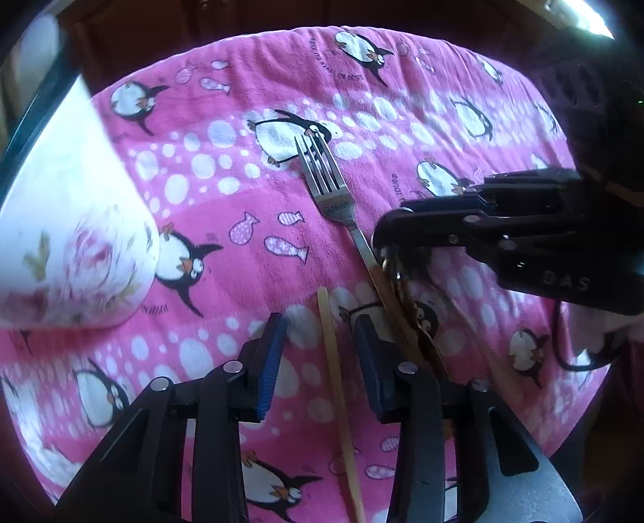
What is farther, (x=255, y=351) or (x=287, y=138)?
(x=287, y=138)

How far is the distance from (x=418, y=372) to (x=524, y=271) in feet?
0.190

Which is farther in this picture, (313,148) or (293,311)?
(313,148)

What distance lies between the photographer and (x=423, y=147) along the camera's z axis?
0.557 feet

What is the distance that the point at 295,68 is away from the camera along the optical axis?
0.148 metres

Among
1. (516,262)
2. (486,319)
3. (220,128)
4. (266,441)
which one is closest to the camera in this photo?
(516,262)

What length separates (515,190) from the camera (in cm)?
10.2

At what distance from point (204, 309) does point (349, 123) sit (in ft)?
0.542

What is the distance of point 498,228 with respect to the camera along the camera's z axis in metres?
0.083

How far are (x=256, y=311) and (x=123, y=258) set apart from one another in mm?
74

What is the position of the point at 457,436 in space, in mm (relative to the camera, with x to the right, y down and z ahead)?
(47, 58, 58)

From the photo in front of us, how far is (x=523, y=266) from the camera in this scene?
0.072m

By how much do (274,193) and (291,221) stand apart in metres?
0.022

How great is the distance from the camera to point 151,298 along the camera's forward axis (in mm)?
122

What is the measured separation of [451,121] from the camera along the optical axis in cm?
18.2

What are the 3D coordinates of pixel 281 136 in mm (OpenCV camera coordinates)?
(-27, -90, 159)

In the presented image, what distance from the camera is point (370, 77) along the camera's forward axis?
0.164 metres

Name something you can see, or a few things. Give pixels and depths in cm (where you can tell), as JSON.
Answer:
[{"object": "single wooden chopstick", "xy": [333, 362], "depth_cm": 11.8}, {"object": "cup", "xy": [68, 225]}, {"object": "metal fork", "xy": [326, 188], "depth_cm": 15.0}]
